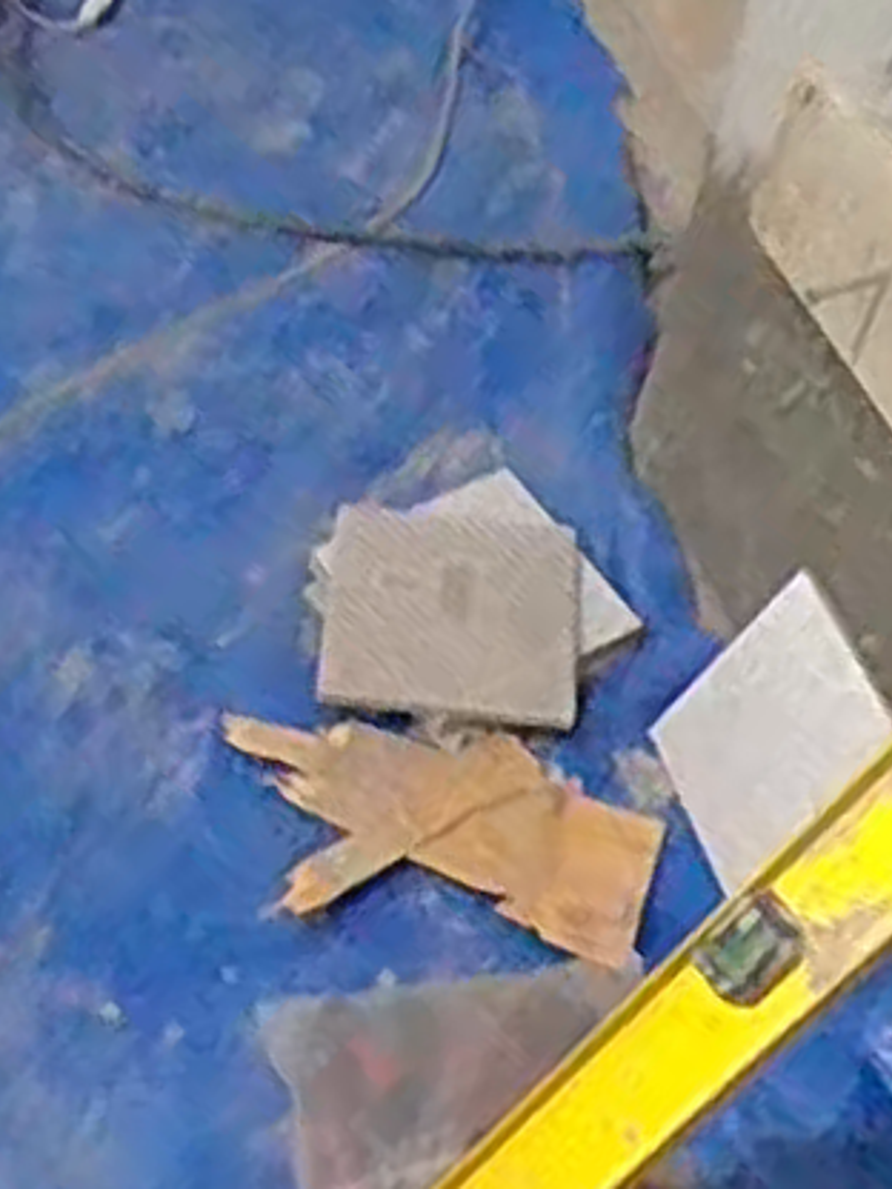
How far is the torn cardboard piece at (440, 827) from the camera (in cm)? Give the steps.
Opposite edges: (236, 750), (661, 822)
Actual size: about 23.9 cm
Apparent size = sqrt((661 - 236)^2 + (822 - 750)^2) = 431 px
Focal length: about 1800 px
Distance = focal length * actual size / apparent size = 1800 * 23.9 / 431 = 99.8 cm
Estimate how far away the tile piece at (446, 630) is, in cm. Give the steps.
Opposite edges: (317, 614), (579, 614)
Actual size: about 15.8 cm
Apparent size = 579 - 317 = 262 px
Distance = focal length * actual size / apparent size = 1800 * 15.8 / 262 = 108.5 cm
